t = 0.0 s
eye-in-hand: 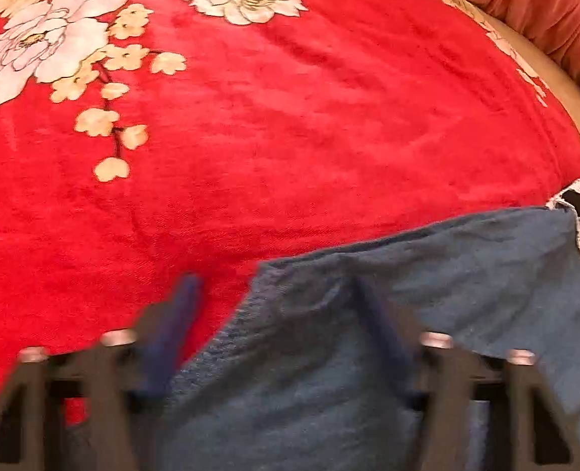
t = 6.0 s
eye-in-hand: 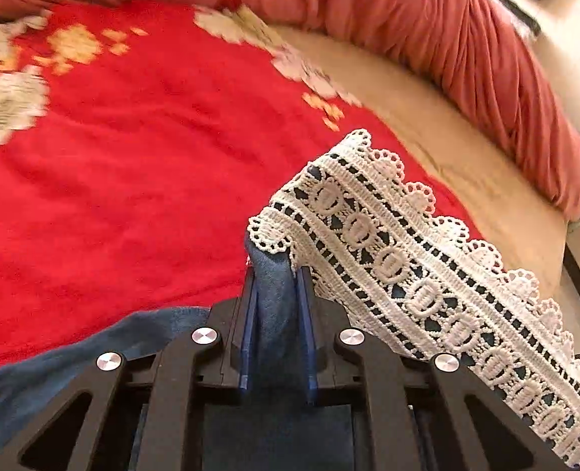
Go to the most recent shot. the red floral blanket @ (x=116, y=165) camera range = 20 centimetres.
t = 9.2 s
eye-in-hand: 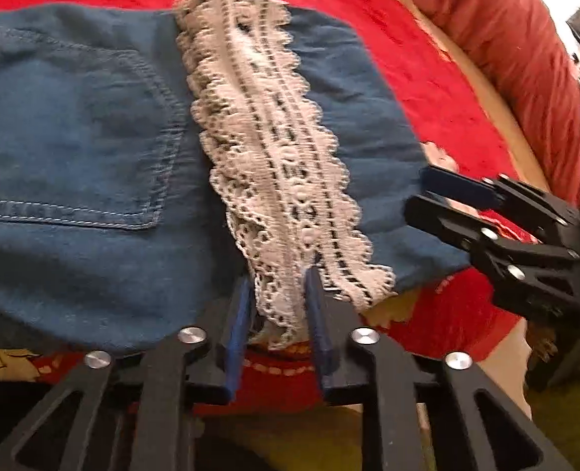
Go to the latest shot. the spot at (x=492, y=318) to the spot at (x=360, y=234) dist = 21 centimetres.
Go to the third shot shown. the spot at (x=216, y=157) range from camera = 13 centimetres.
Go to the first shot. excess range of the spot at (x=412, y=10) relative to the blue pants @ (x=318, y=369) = 15 centimetres.
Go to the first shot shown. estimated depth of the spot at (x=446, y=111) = 20 centimetres.
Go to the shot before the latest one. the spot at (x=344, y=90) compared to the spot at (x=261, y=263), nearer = The spot at (x=261, y=263).
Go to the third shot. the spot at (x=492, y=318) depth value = 26 centimetres.
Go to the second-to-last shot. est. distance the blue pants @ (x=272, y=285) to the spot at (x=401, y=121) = 38 centimetres.
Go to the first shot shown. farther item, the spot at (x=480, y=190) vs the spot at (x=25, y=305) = The spot at (x=480, y=190).
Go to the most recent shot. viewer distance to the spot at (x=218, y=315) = 9 centimetres.
